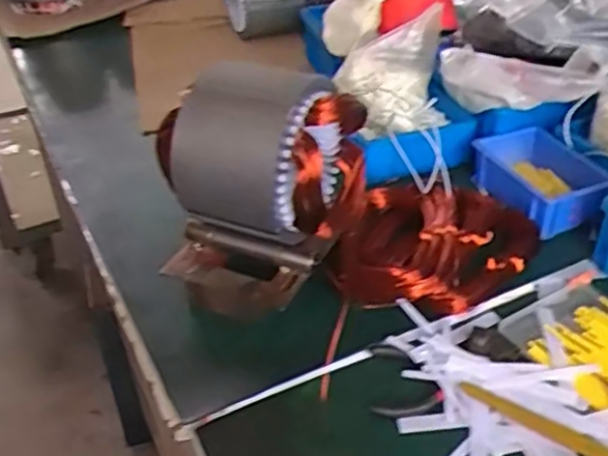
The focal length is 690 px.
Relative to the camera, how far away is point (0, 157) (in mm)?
2041

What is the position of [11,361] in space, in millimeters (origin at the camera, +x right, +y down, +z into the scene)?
(-758, 347, 1825)

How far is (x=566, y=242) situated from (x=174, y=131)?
0.430m

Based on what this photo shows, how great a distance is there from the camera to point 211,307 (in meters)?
0.655

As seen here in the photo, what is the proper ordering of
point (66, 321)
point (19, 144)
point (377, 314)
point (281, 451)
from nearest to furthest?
point (281, 451), point (377, 314), point (66, 321), point (19, 144)

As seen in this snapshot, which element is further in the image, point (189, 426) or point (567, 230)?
point (567, 230)

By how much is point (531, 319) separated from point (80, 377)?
4.306 ft

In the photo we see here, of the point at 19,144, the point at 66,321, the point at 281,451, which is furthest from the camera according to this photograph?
the point at 19,144

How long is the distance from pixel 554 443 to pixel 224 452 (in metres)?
0.261

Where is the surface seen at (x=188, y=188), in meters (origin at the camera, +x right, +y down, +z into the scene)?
(-0.110, -0.038, 0.668)

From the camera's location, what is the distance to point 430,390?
0.584 m

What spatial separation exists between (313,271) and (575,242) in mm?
301

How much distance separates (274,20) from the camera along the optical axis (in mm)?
1155

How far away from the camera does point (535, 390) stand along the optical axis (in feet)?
1.891

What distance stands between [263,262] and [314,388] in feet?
0.447

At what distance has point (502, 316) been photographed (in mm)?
664

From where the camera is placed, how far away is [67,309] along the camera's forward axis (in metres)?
1.755

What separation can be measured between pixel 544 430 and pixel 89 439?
120.1 cm

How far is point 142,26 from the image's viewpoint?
4.260ft

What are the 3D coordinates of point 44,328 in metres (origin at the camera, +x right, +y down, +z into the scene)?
(-0.658, 0.257, 1.789)

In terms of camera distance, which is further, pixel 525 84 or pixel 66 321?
pixel 66 321

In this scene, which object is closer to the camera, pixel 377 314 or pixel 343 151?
pixel 377 314

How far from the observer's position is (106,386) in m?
1.610
